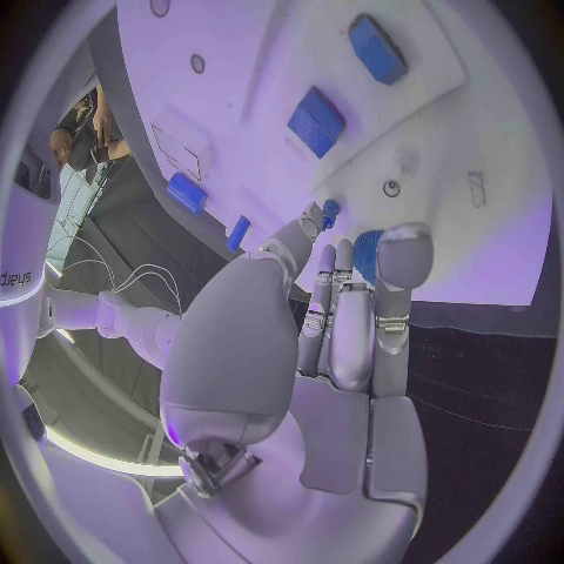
Estimate depth: pixel column 208, row 153.

Approximately 132 millimetres.

What is the depth value of pixel column 159, row 349?

It's about 268 millimetres away.

Which one is less deep in the scene, pixel column 213, row 158 or pixel column 186, row 221?

I'd say pixel column 213, row 158.

Compute the depth of pixel column 323, row 194 in camera coordinates.

That's 122 millimetres.

